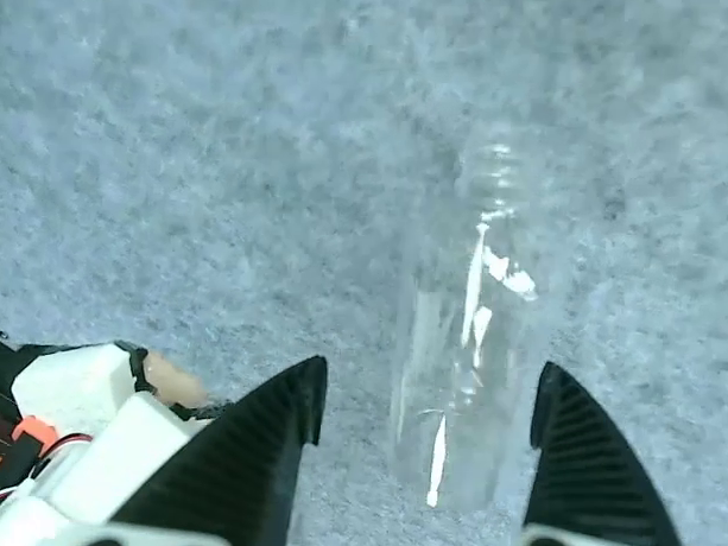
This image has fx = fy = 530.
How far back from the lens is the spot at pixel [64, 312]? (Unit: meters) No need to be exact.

0.22 meters

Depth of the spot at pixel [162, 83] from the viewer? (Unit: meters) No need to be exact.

0.16 meters

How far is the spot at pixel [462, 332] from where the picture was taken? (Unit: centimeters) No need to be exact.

18 centimeters

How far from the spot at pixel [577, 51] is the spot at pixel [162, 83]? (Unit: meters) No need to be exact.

0.11 meters

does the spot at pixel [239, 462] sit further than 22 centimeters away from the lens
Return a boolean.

false

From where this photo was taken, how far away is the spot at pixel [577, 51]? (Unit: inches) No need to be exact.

5 inches

